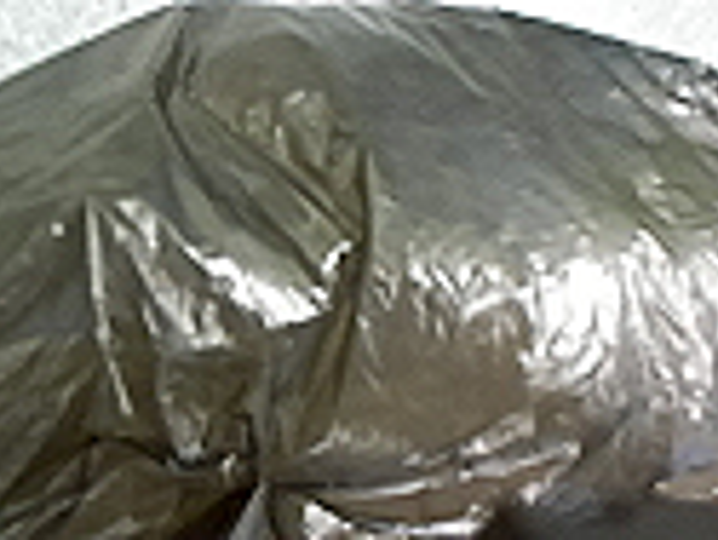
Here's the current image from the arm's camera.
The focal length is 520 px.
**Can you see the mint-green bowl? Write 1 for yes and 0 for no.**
0

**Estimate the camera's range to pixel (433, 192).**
12.0 centimeters

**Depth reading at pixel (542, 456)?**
12.3 centimeters

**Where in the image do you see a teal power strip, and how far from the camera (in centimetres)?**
not in this picture

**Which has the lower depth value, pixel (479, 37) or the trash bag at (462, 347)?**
the trash bag at (462, 347)

